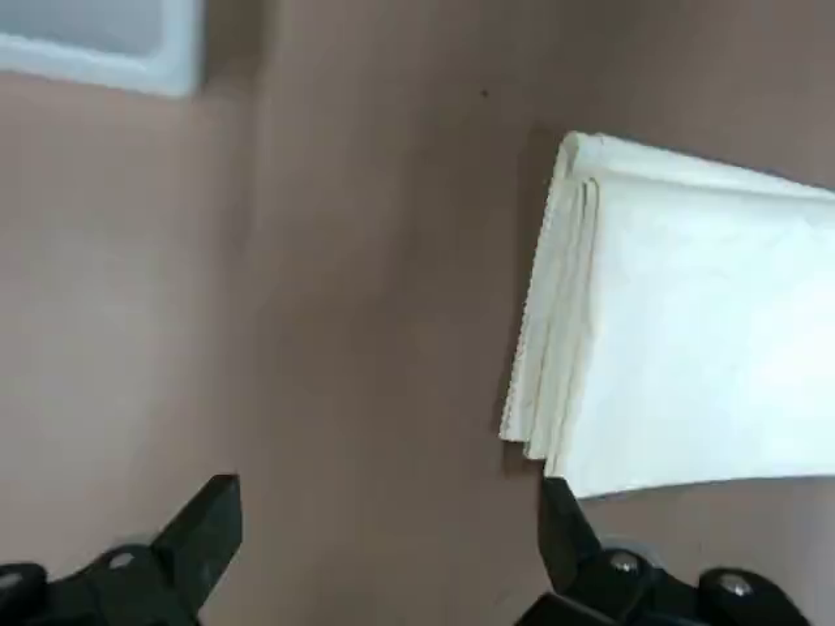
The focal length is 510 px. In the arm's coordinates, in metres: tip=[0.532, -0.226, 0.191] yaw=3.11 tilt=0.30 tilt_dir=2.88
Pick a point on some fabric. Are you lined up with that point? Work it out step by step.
Fabric: at (673, 364)
Where the gripper would land: (330, 344)
Gap right in the picture ≈ 0.260 m
Gap up in the picture ≈ -0.030 m
Picture right, in the arm's axes = (cos(yaw), sin(yaw)) = (cos(3.11), sin(3.11)) = (-1.000, 0.032)
Picture up, in the arm's axes = (-sin(yaw), cos(yaw)) = (-0.032, -1.000)
Move = gap right × picture right + gap up × picture up = 0.260 × (-1.000, 0.032) + (-0.030) × (-0.032, -1.000) = (-0.259, 0.038) m
New position = tip + move = (0.532, -0.226) + (-0.259, 0.038) = (0.273, -0.188) m
Length of the move = √((-0.259)² + 0.038²) = 0.262 m
Lined up (within 0.02 m)? 0.262 ≥ 0.02, so no
